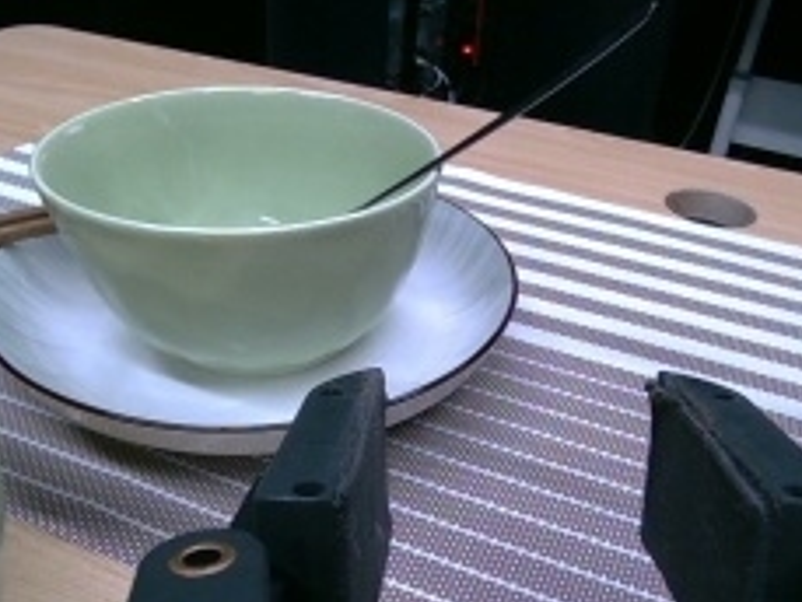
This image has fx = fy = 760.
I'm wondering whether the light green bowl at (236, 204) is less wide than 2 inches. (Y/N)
N
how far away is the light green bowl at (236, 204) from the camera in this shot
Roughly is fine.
roughly 11 inches
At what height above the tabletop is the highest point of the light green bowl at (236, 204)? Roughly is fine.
roughly 3 inches
